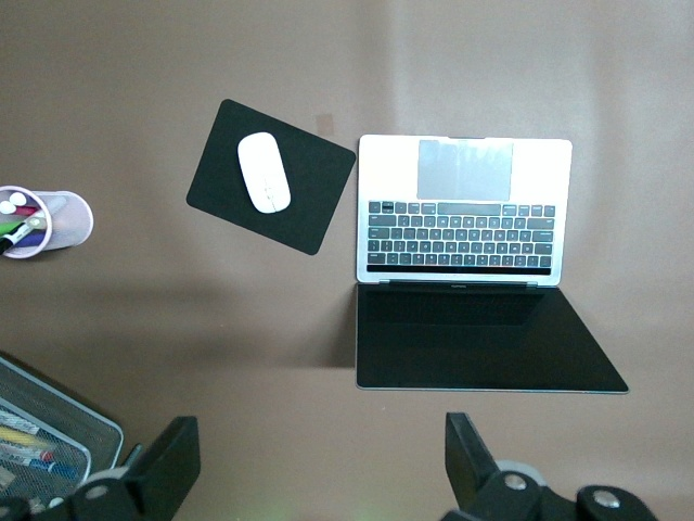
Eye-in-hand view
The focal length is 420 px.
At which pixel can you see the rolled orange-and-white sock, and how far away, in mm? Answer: I don't see any rolled orange-and-white sock in this image.
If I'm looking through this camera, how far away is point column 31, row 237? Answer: Roughly 535 mm from the viewpoint.
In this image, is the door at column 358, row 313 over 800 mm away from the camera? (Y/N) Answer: I don't see a door.
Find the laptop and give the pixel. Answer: column 462, row 262
